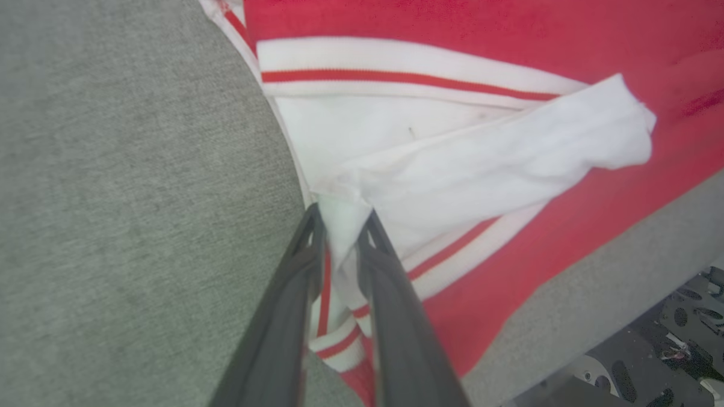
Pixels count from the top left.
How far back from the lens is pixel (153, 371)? about 105 mm
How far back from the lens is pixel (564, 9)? about 141 mm
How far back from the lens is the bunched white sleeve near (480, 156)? about 114 mm
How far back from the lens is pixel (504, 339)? about 138 mm
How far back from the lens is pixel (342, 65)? about 113 mm
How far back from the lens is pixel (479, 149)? about 114 mm
